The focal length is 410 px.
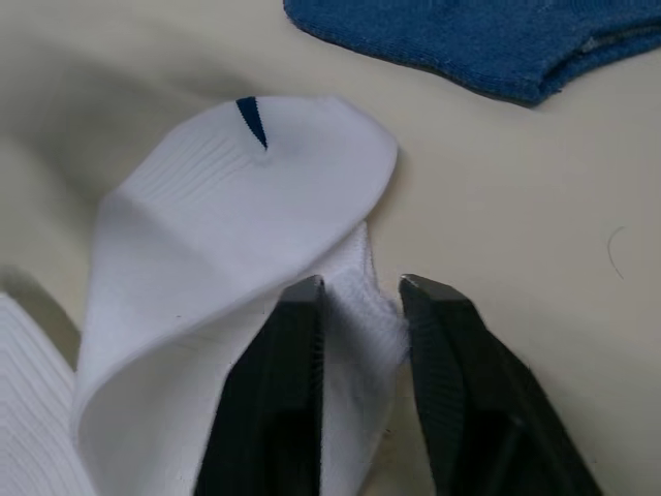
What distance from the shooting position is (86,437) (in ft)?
0.310

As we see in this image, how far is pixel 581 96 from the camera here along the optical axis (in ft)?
0.472

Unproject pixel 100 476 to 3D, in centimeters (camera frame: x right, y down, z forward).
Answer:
(-5.3, 5.4, 9.3)

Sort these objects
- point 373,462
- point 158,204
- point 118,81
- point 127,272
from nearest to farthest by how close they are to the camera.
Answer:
1. point 373,462
2. point 127,272
3. point 158,204
4. point 118,81

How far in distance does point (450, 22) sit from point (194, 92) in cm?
11.7

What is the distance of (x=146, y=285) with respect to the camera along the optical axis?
0.371 feet

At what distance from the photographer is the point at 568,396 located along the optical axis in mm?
97

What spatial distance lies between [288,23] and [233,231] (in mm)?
128

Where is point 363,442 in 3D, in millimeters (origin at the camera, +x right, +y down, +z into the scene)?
(7, 43, 87)

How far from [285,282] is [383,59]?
11.9cm

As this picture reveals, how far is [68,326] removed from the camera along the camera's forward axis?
13.5cm

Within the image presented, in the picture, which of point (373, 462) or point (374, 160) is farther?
point (374, 160)

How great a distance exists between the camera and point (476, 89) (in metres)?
0.155

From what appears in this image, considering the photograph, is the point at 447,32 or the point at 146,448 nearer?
the point at 146,448

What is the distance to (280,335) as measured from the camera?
6.9cm

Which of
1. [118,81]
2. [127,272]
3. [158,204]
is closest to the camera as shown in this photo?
[127,272]

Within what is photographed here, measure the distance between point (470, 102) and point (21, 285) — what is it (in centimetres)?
17.9

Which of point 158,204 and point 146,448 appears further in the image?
point 158,204

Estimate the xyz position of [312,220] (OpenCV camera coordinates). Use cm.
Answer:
(-0.5, -0.7, 12.1)

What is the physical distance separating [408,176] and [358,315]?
6.2cm

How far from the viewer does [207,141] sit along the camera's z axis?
0.481 ft

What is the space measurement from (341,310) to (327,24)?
0.147m

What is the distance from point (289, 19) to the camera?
0.198 metres
